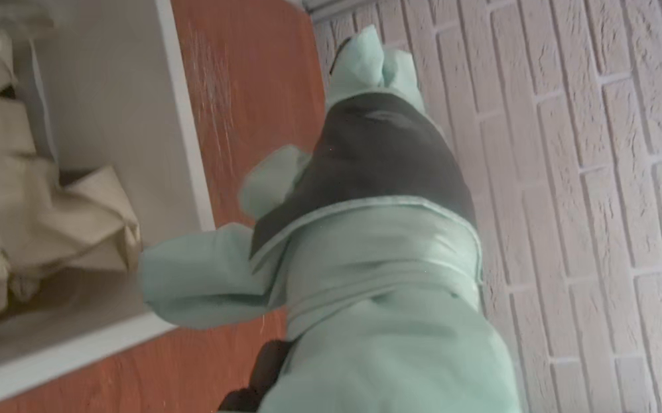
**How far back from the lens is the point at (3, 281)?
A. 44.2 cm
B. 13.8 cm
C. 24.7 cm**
C

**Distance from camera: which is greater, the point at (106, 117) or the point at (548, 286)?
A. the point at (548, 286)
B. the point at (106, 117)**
A

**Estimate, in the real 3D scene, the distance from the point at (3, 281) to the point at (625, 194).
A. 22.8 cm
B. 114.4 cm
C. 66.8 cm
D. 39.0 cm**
C

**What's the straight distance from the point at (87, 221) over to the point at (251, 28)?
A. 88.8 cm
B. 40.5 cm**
B

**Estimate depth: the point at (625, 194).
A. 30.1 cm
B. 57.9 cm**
B

